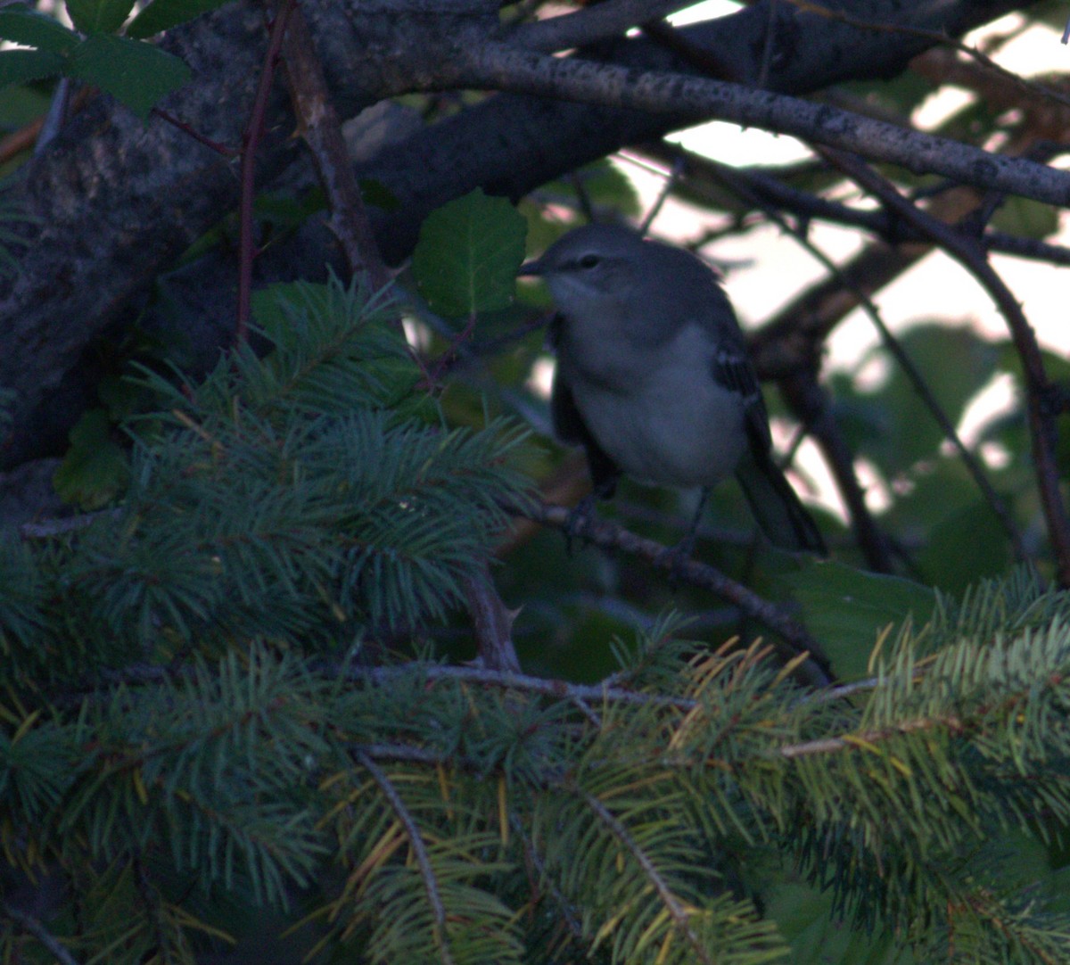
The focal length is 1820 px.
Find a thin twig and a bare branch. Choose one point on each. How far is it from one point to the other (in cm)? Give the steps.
Thin twig: pixel (919, 389), depth ≈ 65.7 cm
Bare branch: pixel (699, 579), depth ≈ 63.9 cm
Difference in the image plane ≈ 10.6 cm
Depth difference = 65.7 - 63.9 = 1.8 cm
Total distance = √(difference in the image plane² + depth difference²) = √(10.6² + 1.8²) = 10.8 cm
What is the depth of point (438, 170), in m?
0.60
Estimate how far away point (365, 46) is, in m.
0.52
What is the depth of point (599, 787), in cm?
39.8
